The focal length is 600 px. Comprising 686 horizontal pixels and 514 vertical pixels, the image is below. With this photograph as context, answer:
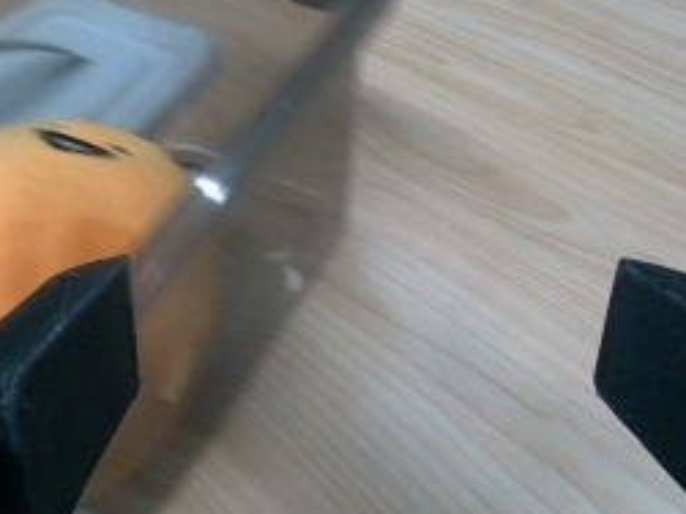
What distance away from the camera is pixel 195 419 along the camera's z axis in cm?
24.3

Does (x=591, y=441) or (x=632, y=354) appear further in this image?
(x=591, y=441)

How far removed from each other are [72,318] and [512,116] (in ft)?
1.007

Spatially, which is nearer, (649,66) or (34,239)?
(34,239)

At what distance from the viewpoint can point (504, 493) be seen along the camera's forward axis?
22.2cm

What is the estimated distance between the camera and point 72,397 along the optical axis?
0.242 ft

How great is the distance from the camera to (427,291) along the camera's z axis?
0.275 meters

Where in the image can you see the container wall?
(332, 102)

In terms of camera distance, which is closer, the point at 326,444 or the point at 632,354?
the point at 632,354

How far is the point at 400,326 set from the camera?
0.264m

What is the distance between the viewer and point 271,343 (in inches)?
10.33

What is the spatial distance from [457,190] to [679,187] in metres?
0.108

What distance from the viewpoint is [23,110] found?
0.364 metres

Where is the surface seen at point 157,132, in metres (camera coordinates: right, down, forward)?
(-0.110, -0.073, 0.346)

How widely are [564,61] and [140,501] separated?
33.0 cm

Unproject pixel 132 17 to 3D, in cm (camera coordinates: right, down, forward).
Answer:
(-15.0, -17.1, 41.6)

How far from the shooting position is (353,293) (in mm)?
275

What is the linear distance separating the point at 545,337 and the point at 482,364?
0.030 metres
